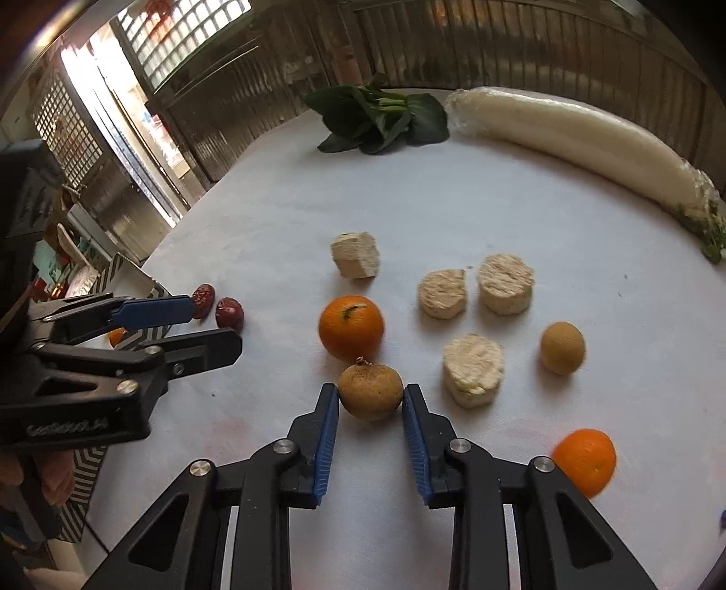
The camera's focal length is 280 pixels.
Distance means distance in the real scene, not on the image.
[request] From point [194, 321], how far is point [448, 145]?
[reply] approx. 29.0 cm
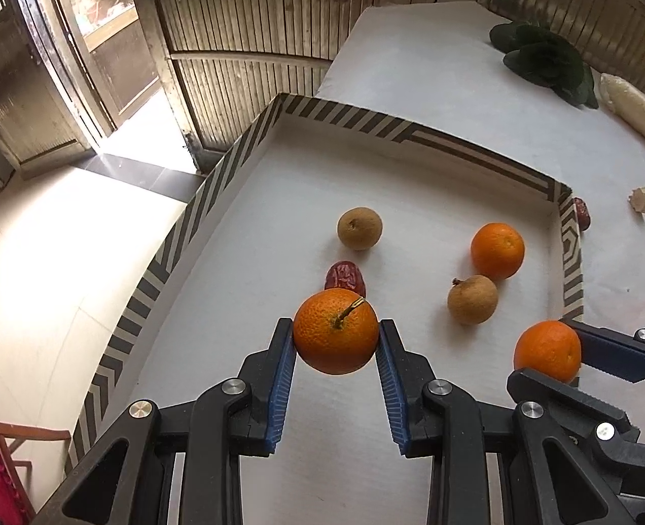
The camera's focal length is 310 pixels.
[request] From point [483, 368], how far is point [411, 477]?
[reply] approx. 7.1 cm
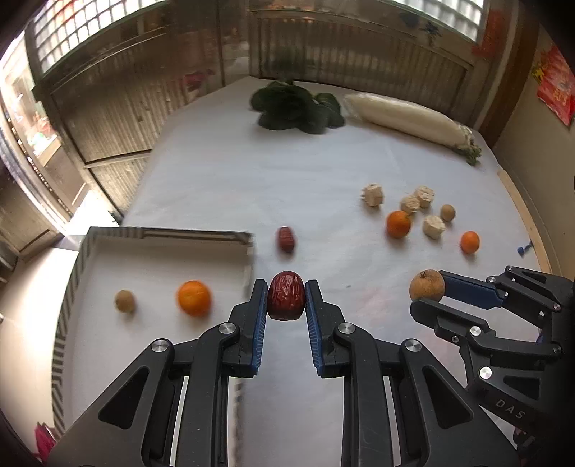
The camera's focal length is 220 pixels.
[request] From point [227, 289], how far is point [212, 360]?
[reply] approx. 14.9 cm
